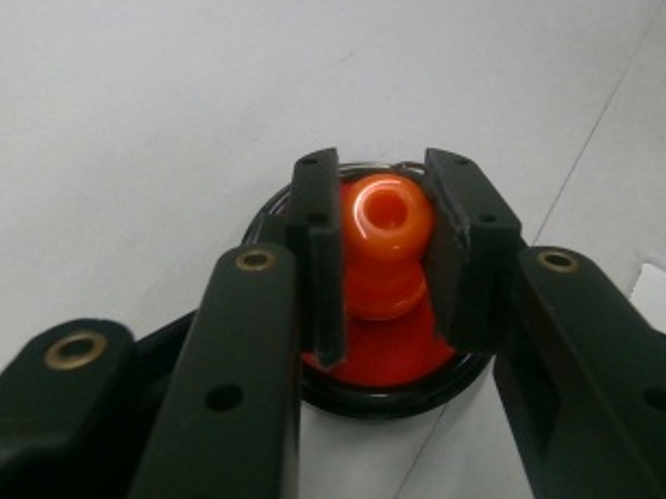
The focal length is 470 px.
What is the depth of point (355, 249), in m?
0.100
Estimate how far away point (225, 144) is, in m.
0.149
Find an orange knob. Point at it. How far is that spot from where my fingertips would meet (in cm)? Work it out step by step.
Where the fingertips would meet: at (369, 217), depth: about 10.8 cm
Orange knob: at (388, 210), depth: about 10.4 cm
Forward = object depth - fingertip depth = 10.4 - 10.8 = -0.4 cm
Right of the fingertips: about 0.4 cm
Down from the fingertips: about -0.1 cm
Total distance = sqrt(forward^2 + right^2 + down^2) = sqrt((-0.4)^2 + 0.4^2 + (-0.1)^2) = 0.6 cm
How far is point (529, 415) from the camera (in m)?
0.070
